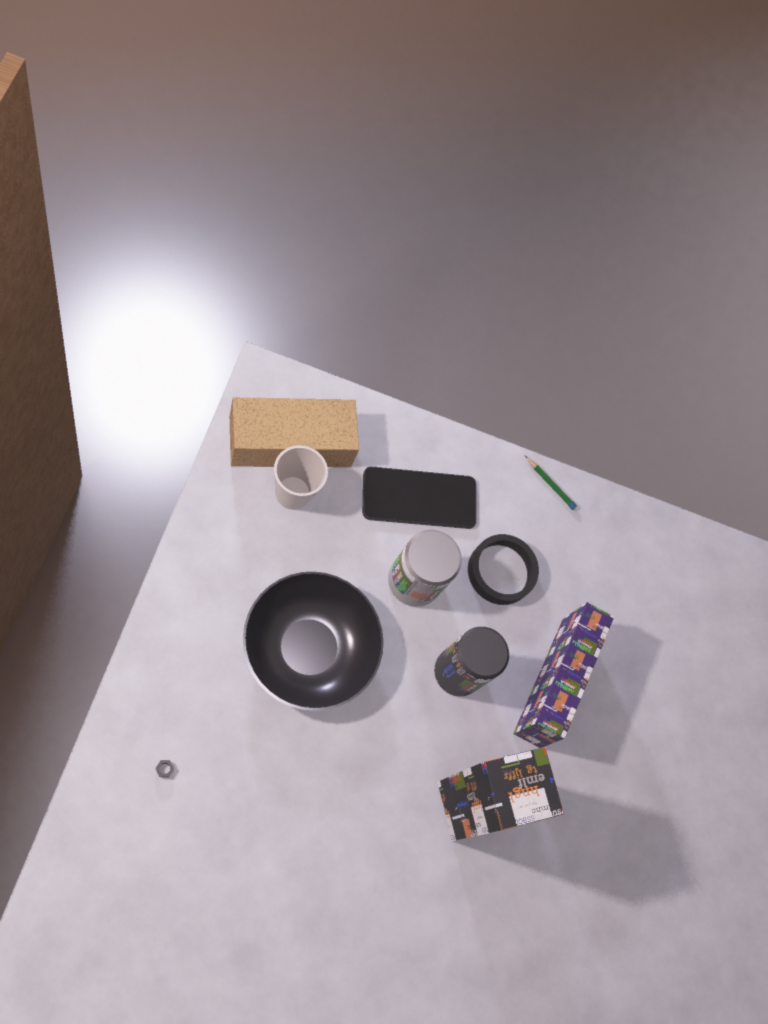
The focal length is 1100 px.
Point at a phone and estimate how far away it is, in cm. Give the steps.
Pixel: (419, 497)
Edge pixels: (363, 492), (476, 502)
Size in the image = sqrt((476 - 363)^2 + (502 - 492)^2) = 113 px
Real size: about 15.8 cm
Depth = focal length * real size / size in the image = 1100 * 15.8 / 113 = 153.8 cm
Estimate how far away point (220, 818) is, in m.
1.317
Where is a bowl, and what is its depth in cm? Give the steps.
Pixel: (313, 641)
Edge pixels: (263, 591), (362, 690)
Size in the image = sqrt((362 - 263)^2 + (690 - 591)^2) = 140 px
Real size: about 17.7 cm
Depth = focal length * real size / size in the image = 1100 * 17.7 / 140 = 139.1 cm
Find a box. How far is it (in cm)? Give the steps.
Pixel: (292, 427)
Edge pixels: (230, 432), (357, 432)
Size in the image = 357 - 230 = 127 px
Real size: about 16.7 cm
Depth = focal length * real size / size in the image = 1100 * 16.7 / 127 = 144.6 cm
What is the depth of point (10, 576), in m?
1.972
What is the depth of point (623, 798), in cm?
142.7
